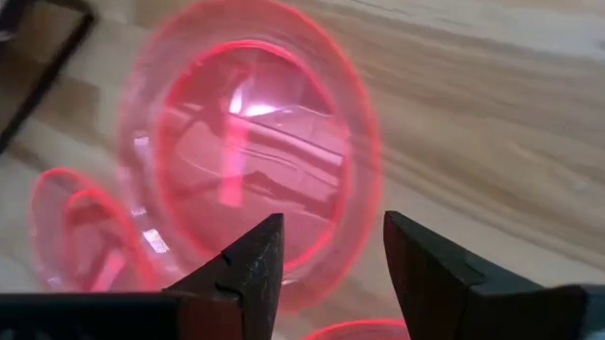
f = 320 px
(1) Say the depth of the surface at x=267, y=192.
A: 16 cm
B: 6 cm
C: 10 cm
D: 28 cm
Solution: A
(2) So is the surface at x=92, y=231 further from the camera than 40 cm, would you say?
A: Yes
B: No
Solution: B
(3) What depth would a depth sensor at the camera report for the surface at x=463, y=91?
A: 12 cm
B: 20 cm
C: 7 cm
Solution: A
